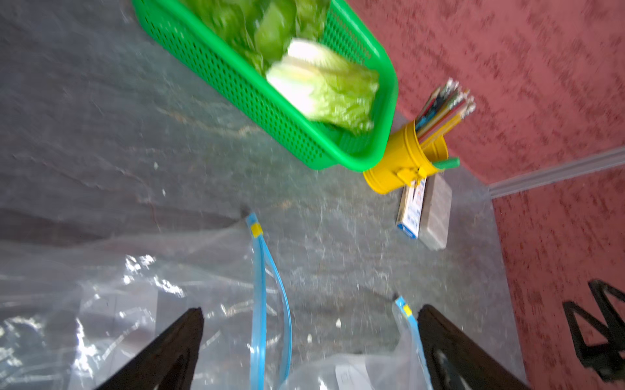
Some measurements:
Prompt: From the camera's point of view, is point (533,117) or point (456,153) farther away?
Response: Point (456,153) is further away.

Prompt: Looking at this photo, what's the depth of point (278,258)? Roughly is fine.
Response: Close to 11 inches.

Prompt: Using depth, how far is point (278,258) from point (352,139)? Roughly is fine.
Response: Roughly 8 inches in a straight line.

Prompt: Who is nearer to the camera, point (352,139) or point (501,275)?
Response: point (352,139)

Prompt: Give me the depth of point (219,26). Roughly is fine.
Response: It's about 8 inches away.

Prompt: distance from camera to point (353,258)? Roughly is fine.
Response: Approximately 14 inches.

